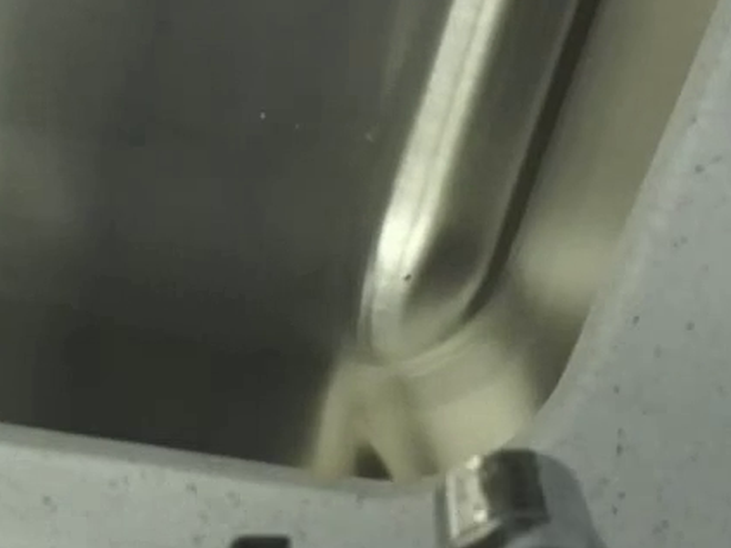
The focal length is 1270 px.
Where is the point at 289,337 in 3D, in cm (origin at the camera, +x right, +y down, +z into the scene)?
(-2.7, 2.3, 45.5)

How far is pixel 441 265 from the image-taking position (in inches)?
17.18

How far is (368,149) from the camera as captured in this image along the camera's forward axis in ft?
1.460

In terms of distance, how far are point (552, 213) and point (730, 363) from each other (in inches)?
3.72

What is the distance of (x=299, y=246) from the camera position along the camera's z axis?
1.492 ft

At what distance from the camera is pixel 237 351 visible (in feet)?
1.478

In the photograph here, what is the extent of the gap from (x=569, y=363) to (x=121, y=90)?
19.1 centimetres

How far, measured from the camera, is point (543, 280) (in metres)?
0.398

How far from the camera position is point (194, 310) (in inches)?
17.85

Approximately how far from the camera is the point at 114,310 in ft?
1.471

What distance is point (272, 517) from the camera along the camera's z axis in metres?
0.329

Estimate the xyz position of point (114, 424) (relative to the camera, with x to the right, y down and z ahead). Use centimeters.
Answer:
(-7.9, 4.7, 39.6)

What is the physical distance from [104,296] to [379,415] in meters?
0.107

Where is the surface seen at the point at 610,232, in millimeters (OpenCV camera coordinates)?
(64, -10, 332)

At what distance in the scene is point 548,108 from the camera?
1.356 feet
